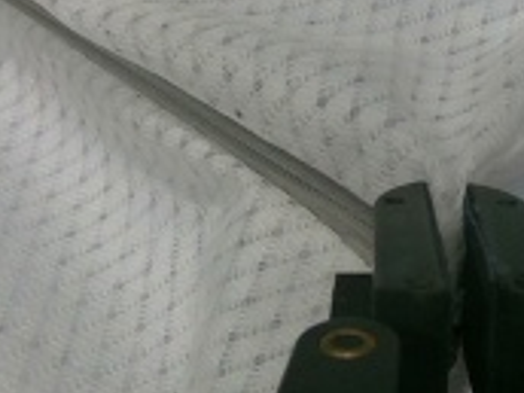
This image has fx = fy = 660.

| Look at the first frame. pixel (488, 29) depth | 15.2 cm. |
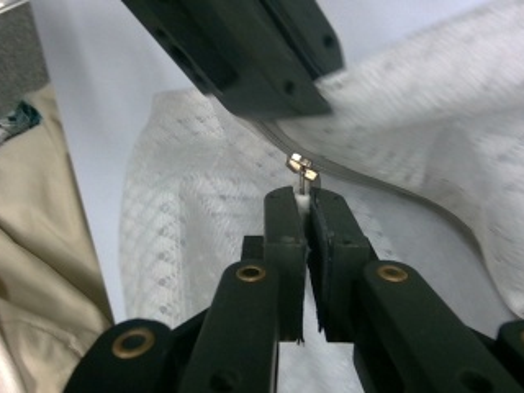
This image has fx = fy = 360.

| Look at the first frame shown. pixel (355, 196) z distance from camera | 14.5 cm. |
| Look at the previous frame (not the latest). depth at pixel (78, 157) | 17.8 cm. |
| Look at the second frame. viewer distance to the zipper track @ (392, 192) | 12.5 cm. |
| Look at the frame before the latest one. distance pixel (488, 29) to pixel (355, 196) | 5.3 cm. |
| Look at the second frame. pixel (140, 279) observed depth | 13.3 cm. |
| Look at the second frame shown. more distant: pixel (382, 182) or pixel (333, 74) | Pixel (382, 182). |
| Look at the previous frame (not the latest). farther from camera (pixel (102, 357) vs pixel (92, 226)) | Pixel (92, 226). |
